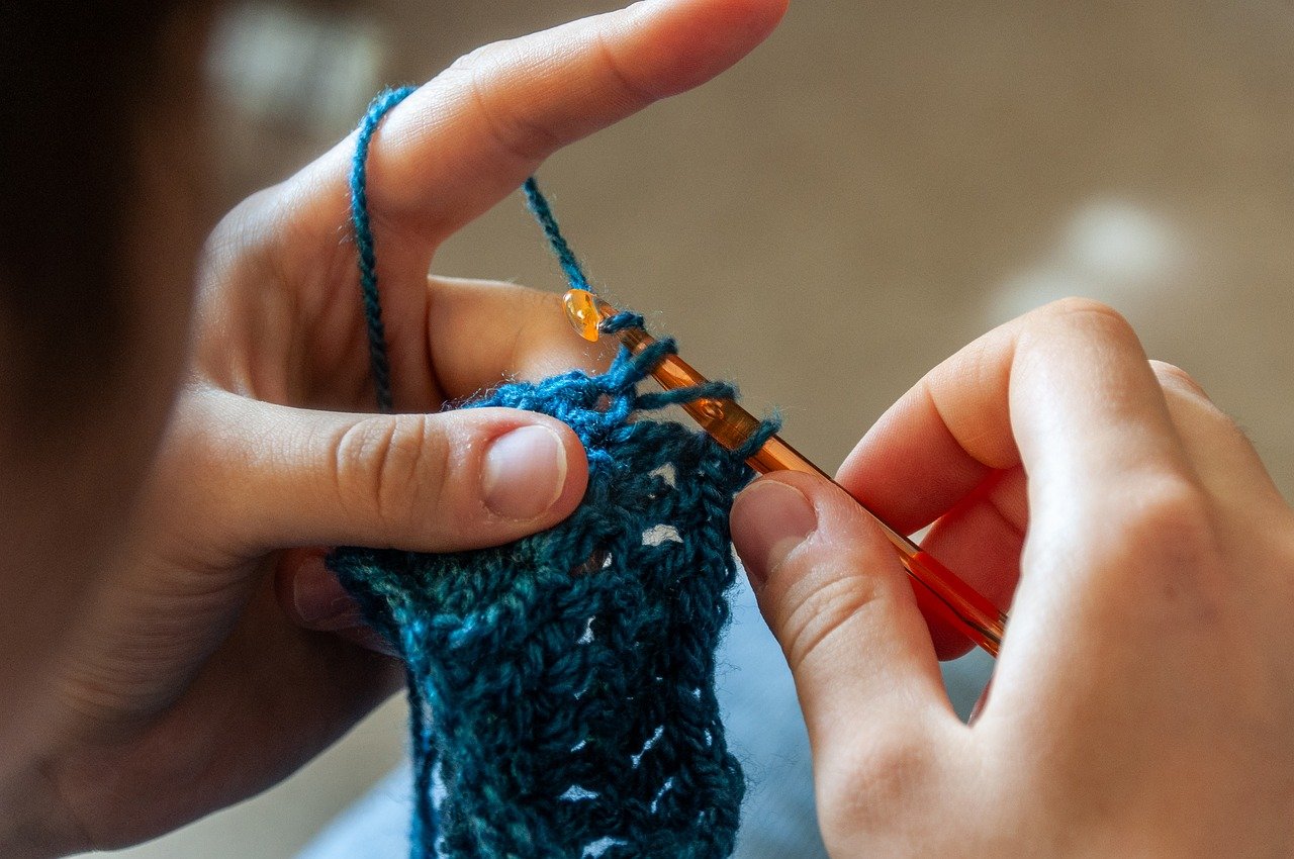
| viewer distance to the crochet hook shaft | 18.5 cm |
